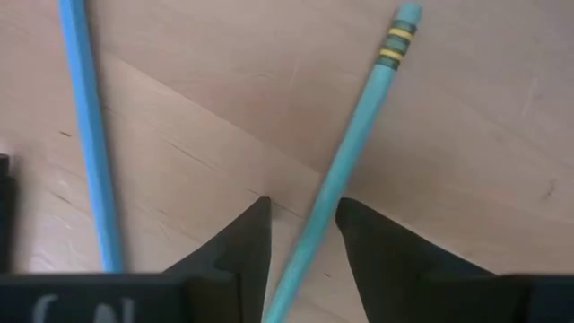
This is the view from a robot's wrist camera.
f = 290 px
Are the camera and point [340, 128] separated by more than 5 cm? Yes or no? Yes
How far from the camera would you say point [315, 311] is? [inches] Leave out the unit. 4.2
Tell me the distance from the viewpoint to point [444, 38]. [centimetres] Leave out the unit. 8.9
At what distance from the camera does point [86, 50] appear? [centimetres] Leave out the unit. 8.7
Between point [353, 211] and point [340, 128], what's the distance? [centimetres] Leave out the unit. 2.7
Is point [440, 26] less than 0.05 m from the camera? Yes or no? No
